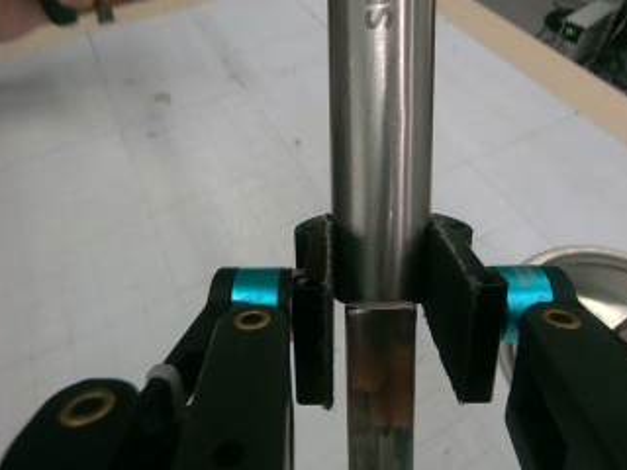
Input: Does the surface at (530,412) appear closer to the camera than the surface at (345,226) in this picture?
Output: yes
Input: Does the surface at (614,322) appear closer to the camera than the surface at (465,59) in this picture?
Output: yes
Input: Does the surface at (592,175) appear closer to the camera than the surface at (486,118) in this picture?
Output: yes
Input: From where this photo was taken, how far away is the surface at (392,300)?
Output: 9.3 centimetres
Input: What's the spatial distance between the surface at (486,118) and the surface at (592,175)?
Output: 10.2 centimetres
